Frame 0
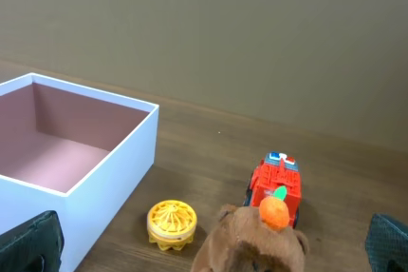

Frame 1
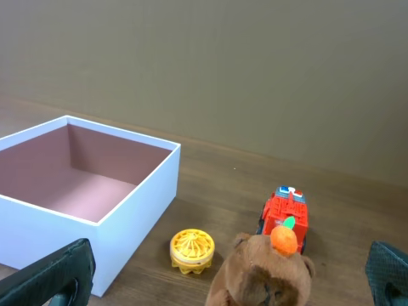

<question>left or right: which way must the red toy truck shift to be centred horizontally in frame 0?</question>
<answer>left</answer>
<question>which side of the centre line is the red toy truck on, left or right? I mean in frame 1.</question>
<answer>right</answer>
